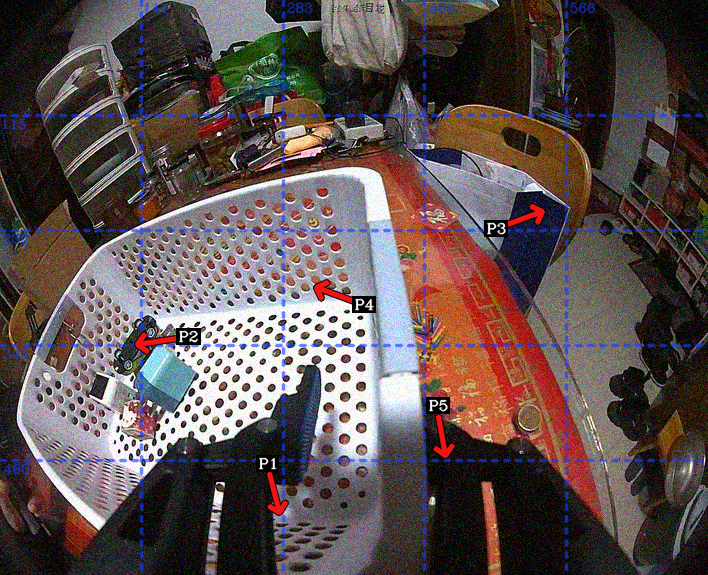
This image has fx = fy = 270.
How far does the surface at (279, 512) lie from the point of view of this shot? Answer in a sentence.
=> Along the camera's viewing axis, the surface at (279, 512) is 13.6 cm out.
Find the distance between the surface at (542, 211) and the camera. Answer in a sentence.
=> Measured from the camera, the surface at (542, 211) is 37.7 cm away.
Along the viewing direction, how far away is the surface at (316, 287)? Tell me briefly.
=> The camera depth at the surface at (316, 287) is 23.6 cm.
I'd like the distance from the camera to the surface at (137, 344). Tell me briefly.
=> The depth of the surface at (137, 344) is 21.3 cm.
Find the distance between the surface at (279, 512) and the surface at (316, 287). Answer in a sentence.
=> The vector from the surface at (279, 512) to the surface at (316, 287) has a length of 18.2 cm.
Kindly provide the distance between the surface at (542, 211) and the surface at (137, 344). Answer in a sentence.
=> The distance from the surface at (542, 211) to the surface at (137, 344) is 62.0 cm.
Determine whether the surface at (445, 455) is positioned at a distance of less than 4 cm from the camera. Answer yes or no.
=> no
